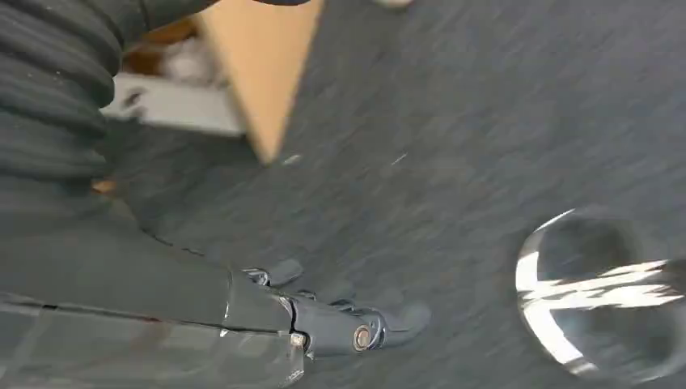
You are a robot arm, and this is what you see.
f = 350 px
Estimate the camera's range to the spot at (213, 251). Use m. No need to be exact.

0.70m

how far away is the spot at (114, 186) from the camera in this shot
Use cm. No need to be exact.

75cm

